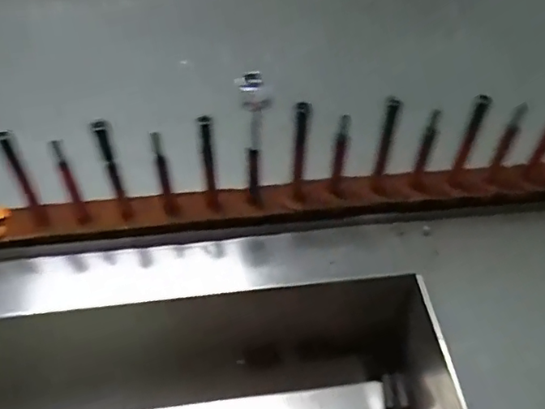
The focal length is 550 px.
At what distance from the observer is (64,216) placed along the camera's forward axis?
645 mm

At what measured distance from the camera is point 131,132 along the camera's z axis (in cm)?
110.3

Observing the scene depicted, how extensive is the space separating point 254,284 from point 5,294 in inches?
12.80

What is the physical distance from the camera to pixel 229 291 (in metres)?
0.764

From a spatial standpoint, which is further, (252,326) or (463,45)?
(463,45)

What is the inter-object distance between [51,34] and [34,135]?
0.183m

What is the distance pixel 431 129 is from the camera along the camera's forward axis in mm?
644

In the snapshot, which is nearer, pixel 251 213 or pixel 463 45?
pixel 251 213

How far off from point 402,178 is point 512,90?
1.203 feet

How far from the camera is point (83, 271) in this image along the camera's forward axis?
774mm

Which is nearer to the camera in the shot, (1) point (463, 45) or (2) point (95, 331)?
(2) point (95, 331)

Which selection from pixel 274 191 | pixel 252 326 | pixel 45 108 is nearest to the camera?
pixel 274 191

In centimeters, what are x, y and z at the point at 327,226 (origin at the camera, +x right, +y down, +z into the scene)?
(7.2, 2.9, 71.8)

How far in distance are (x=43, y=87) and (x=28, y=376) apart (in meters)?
0.507

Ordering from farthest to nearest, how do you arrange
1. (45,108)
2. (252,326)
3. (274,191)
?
(45,108)
(252,326)
(274,191)

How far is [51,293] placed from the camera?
0.754 meters

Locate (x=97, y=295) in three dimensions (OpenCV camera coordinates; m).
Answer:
(-0.245, 0.128, 0.775)

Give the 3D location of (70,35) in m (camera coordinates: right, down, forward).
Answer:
(-0.364, -0.305, 1.002)

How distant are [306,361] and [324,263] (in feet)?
0.490

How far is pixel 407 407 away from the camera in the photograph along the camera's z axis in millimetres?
719

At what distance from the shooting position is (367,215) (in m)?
0.716

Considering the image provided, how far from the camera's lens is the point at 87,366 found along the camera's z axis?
81.0 cm

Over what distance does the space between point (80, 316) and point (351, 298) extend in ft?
1.302
